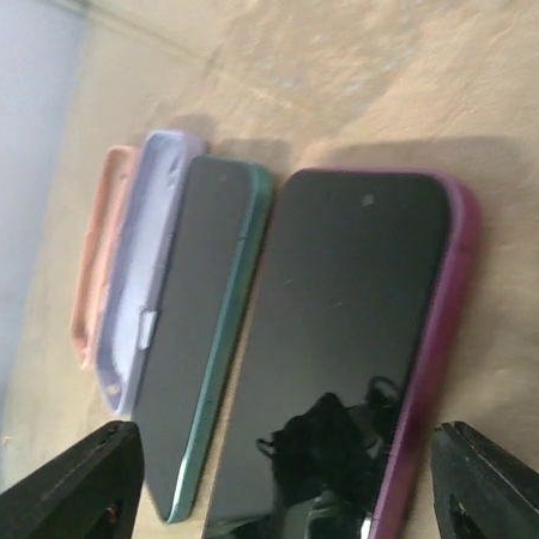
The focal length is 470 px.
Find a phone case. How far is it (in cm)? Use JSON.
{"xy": [120, 162], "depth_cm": 34.1}
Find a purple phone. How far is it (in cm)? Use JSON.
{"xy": [368, 258], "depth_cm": 11.2}
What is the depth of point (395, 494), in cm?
9.8
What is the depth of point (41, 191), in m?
0.746
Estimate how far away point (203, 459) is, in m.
0.181
